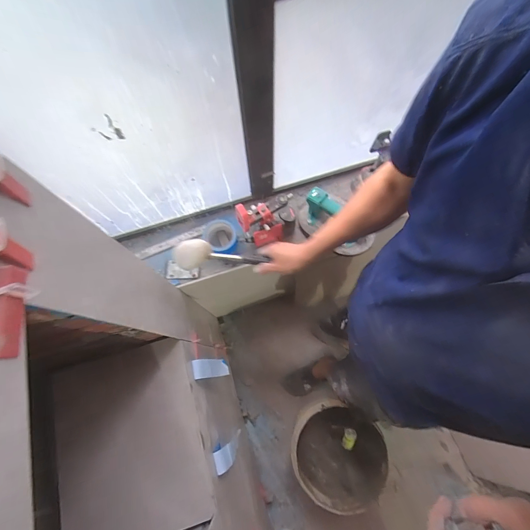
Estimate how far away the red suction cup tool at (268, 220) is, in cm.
77.0
